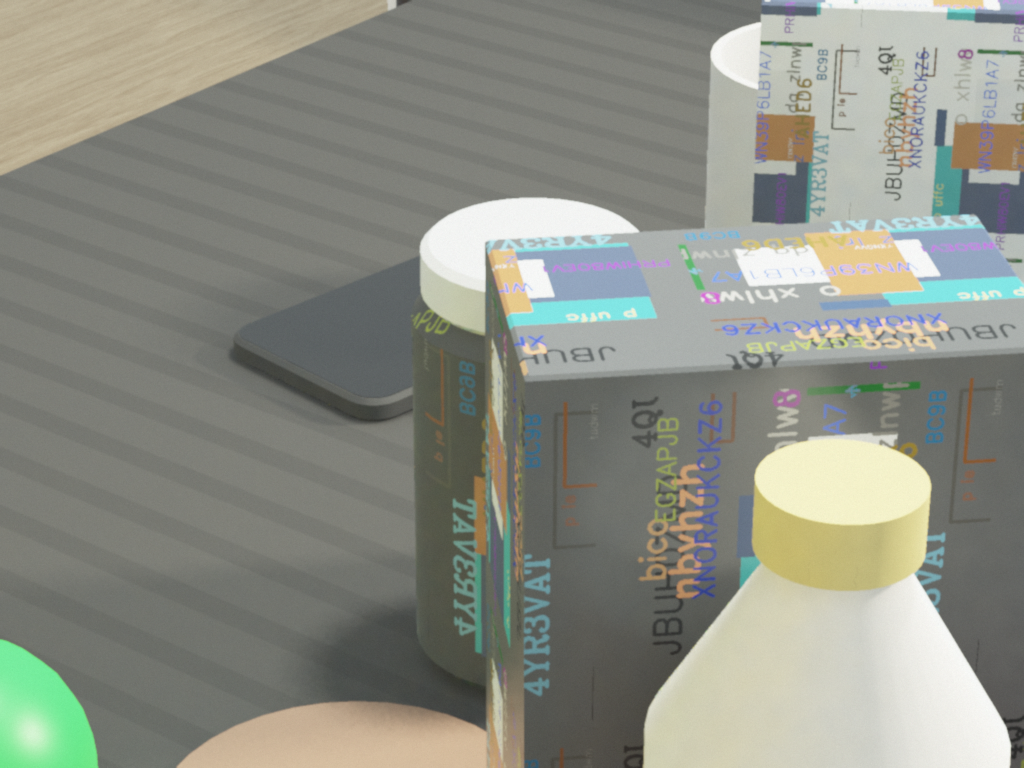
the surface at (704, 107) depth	1.100m
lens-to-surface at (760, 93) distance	0.668m
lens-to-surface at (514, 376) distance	0.527m
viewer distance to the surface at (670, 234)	0.567m
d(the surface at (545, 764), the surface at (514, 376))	0.081m
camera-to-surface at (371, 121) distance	1.086m
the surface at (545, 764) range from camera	0.550m
